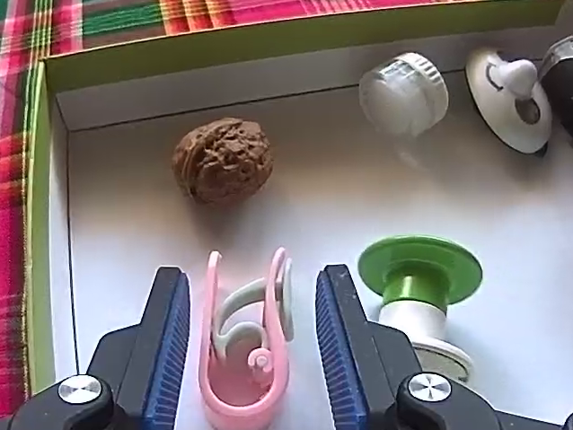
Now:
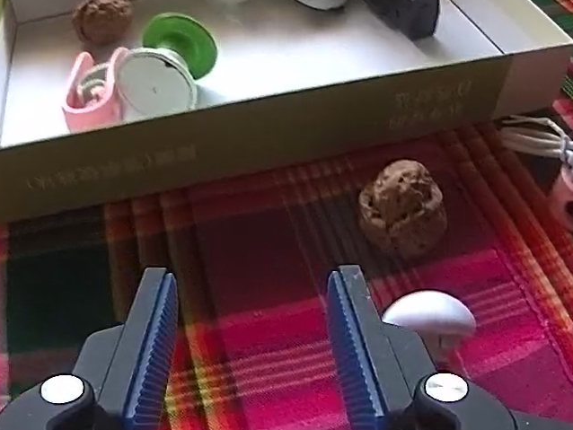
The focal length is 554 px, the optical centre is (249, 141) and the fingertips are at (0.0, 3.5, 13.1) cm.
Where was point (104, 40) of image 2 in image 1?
[226, 202]
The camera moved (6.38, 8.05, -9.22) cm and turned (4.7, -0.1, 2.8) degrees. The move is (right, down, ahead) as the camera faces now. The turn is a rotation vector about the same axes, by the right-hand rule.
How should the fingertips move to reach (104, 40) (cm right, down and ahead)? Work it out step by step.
In image 1: (226, 202)
Lens distortion: small
With the camera's turn undone = (226, 202) rotated by (-4.7, 0.1, -2.8) degrees = (231, 250)
Parallax in y = 250 − 40 = 210 px
Pixels from centre = 250 − 141 = 109 px
Depth = (focal length × move down − pixels from centre × move ahead) / parallax = (554 × 8.05 − 109 × (-9.22)) / 210 = (4459.7 − (-1004.98)) / 210 = 5464.68 / 210 = 26.0 cm
Right of the camera ≈ -7.0 cm
Down from the camera ≈ -4.9 cm
From the fingertips = (right, down, depth) − fingertips = (-7.0, -4.9, 26.0) − (0.0, 3.5, 13.1) = (-7.0, -8.4, 12.9) cm
If I closed now, would that point be between the fingertips? no
